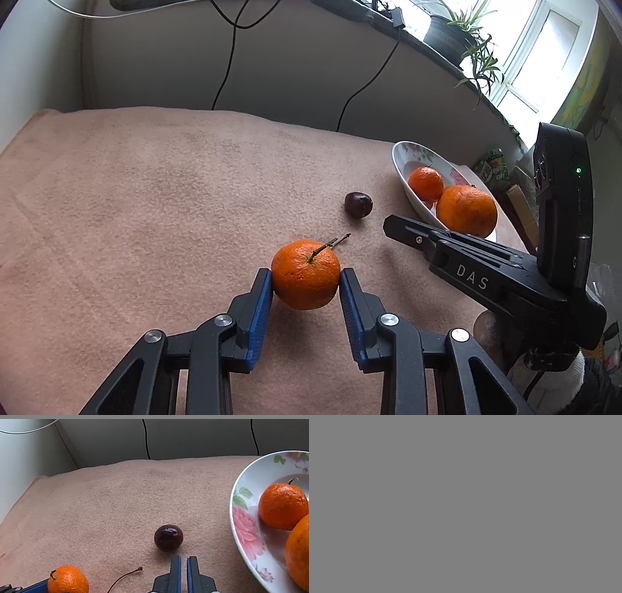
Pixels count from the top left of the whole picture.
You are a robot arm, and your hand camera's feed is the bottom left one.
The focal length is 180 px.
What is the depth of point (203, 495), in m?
0.189
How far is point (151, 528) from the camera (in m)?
0.172
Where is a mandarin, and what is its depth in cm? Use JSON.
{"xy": [283, 506], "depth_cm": 11.2}
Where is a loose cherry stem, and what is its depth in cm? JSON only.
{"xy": [119, 579], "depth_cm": 14.1}
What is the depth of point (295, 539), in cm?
8.8
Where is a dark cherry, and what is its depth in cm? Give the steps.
Pixel: (168, 537)
Opposite edges: (153, 538), (183, 538)
Size in the image = 183 - 153 = 30 px
Actual size ~ 2.4 cm
Depth = focal length * actual size / size in the image = 180 * 2.4 / 30 = 14.4 cm
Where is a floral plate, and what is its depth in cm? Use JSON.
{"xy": [246, 521], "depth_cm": 12.9}
